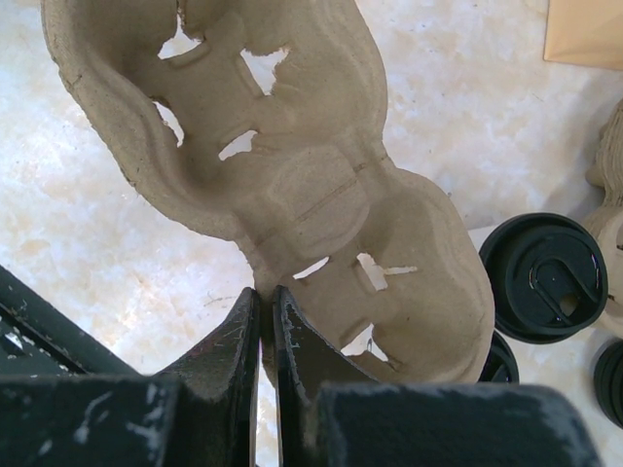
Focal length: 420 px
Question: What's the depth to point 311,147? Roughly is fine.
Answer: About 0.15 m

Question: What's the depth to point 617,415? Roughly is fine.
Answer: About 0.39 m

Question: What's the depth to point 346,28? Roughly is fine.
Answer: About 0.15 m

Question: What's the depth to point 45,68? Roughly is fine.
Answer: About 0.35 m

Question: What's the depth to point 229,162? Roughly is fine.
Answer: About 0.16 m

